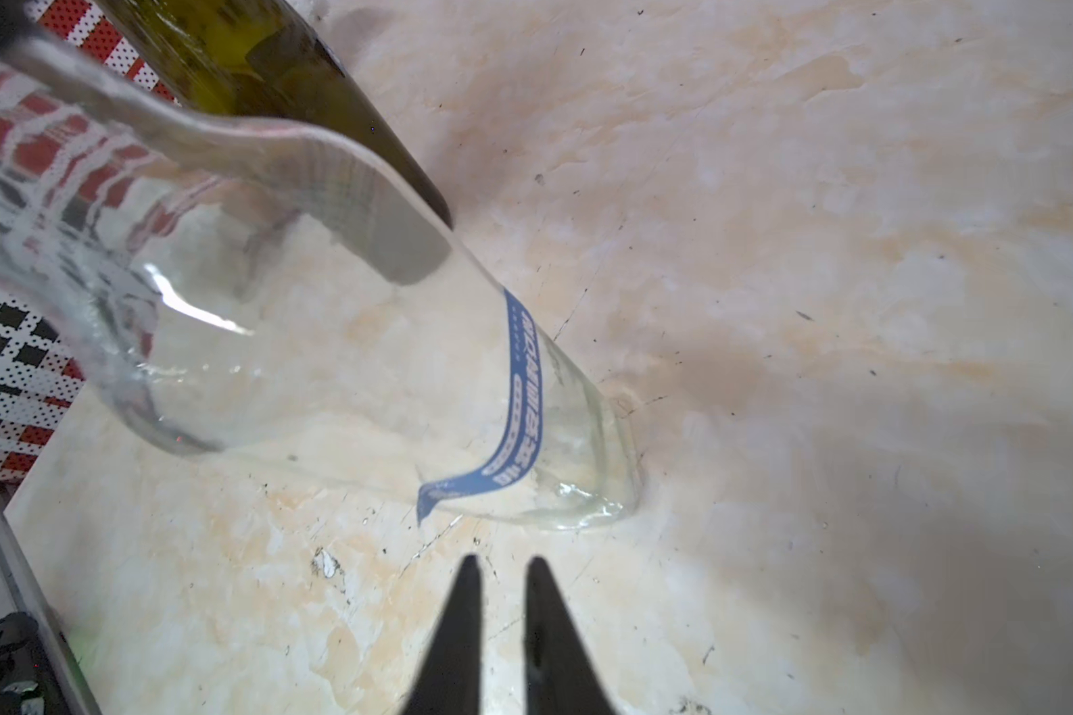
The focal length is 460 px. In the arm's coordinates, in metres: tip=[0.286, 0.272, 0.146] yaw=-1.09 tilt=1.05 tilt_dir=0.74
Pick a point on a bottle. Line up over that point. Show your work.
Bottle: at (224, 40)
Where the gripper would land: (620, 601)
Offset right in the picture ≈ -0.112 m
Offset up in the picture ≈ 0.197 m
Picture right, in the arm's axes = (cos(yaw), sin(yaw)) = (cos(-1.09), sin(-1.09)) = (0.462, -0.887)
Picture up, in the arm's axes = (-sin(yaw), cos(yaw)) = (0.887, 0.462)
Move = offset right · picture right + offset up · picture up = -0.112 · (0.462, -0.887) + 0.197 · (0.887, 0.462) = (0.123, 0.190) m
Target = tip + move = (0.286, 0.272) + (0.123, 0.190) = (0.409, 0.462) m
Distance to move = √(0.123² + 0.190²) = 0.226 m
Lined up already (within 0.02 m)? 0.226 ≥ 0.02, so no
